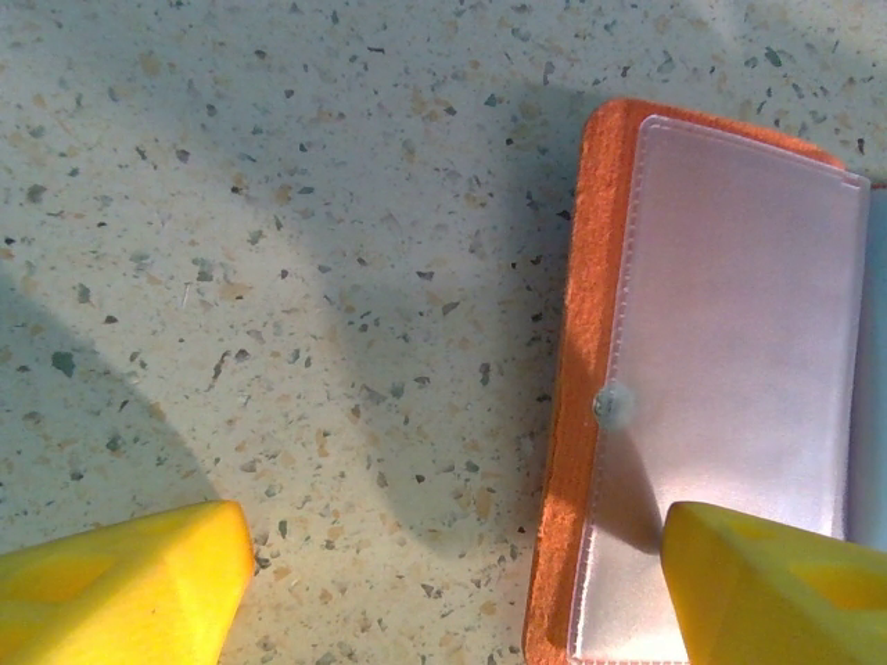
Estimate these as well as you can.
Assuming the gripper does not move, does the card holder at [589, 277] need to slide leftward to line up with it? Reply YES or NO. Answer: YES
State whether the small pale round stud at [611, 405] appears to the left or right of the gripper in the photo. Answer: Right
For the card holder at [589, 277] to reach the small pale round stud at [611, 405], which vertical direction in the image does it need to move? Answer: Down
